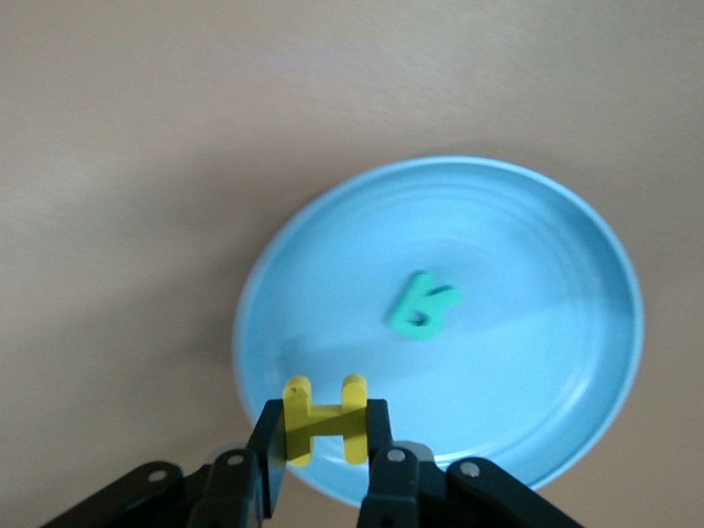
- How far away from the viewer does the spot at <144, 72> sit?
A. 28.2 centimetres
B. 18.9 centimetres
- B. 18.9 centimetres
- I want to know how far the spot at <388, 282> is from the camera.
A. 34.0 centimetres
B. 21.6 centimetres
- B. 21.6 centimetres
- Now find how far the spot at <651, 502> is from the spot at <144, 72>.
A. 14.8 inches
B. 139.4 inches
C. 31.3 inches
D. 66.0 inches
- A. 14.8 inches
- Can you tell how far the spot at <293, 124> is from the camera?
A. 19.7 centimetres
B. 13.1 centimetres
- A. 19.7 centimetres
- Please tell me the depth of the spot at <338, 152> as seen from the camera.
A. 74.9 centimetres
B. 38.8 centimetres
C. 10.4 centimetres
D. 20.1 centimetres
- D. 20.1 centimetres
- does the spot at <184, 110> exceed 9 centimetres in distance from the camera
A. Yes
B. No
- A. Yes
